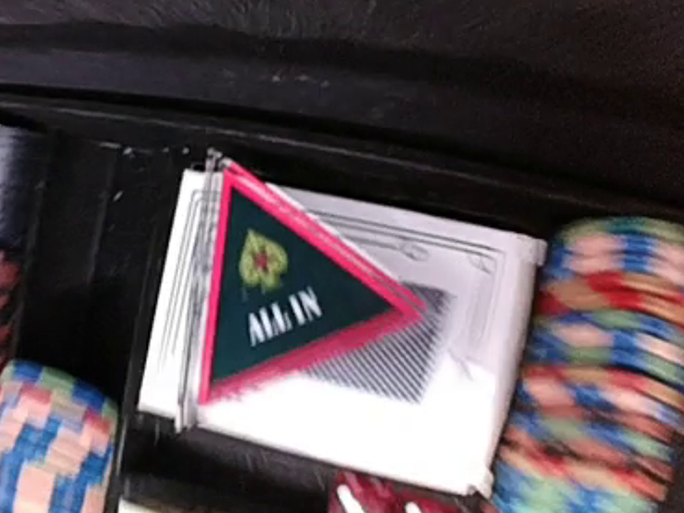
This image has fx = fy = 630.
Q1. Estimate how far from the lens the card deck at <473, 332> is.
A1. Roughly 14.5 cm.

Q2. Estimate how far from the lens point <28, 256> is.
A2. Roughly 17.5 cm.

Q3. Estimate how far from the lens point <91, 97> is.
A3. Roughly 15.7 cm.

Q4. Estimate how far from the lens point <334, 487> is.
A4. Roughly 16.6 cm.

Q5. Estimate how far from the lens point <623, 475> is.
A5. Roughly 12.6 cm.

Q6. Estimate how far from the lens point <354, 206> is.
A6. Roughly 15.4 cm.

